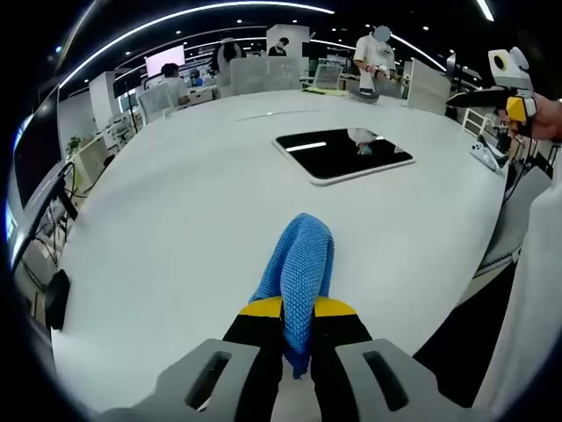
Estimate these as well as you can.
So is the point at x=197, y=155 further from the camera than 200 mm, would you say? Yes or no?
yes

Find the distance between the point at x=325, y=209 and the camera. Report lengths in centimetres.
19.7 cm from the camera.

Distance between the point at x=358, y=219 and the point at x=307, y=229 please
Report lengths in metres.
Roughly 0.077 m in a straight line.

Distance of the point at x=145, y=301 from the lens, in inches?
Approximately 4.5 in.

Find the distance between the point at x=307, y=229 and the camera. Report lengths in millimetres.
It's roughly 138 mm from the lens.

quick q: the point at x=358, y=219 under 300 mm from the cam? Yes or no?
yes

